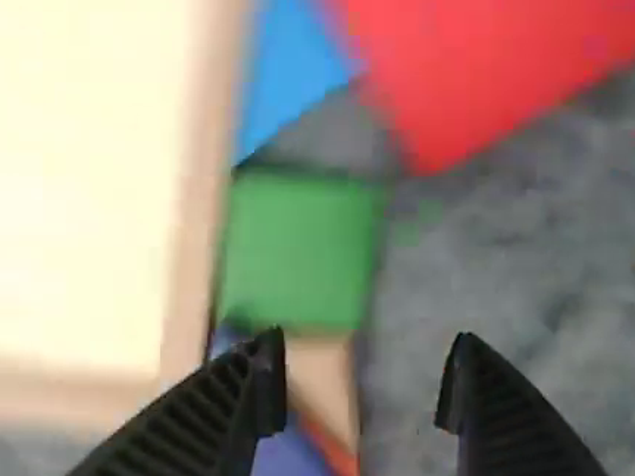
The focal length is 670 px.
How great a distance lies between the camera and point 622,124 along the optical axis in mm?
157

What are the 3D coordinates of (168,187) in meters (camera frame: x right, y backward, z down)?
(-0.035, -0.158, -0.012)

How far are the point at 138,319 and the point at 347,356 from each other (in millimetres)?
54

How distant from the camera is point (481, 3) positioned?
0.149 metres

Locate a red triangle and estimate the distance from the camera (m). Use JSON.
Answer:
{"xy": [472, 18], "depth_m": 0.150}

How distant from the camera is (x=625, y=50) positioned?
0.152 meters

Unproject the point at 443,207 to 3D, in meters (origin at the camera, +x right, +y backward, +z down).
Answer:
(0.031, -0.163, -0.007)

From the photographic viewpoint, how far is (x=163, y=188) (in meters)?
0.158

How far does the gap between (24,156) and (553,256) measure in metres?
0.130

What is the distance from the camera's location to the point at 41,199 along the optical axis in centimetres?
16.1

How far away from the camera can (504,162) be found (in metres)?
0.160

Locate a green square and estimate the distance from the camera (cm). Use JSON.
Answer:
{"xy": [297, 254], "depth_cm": 15.8}

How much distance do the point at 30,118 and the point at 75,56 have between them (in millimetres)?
18

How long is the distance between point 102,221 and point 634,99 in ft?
0.422

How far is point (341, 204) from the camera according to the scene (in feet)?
0.512

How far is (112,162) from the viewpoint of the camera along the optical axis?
15.7 cm
